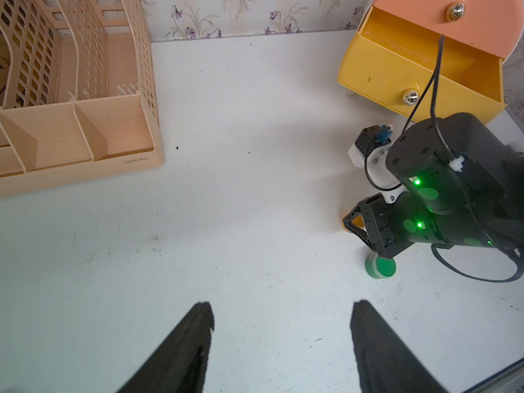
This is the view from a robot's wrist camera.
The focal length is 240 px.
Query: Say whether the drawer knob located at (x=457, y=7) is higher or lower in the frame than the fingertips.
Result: Higher.
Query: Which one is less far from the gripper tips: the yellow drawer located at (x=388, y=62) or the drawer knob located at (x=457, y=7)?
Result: The yellow drawer.
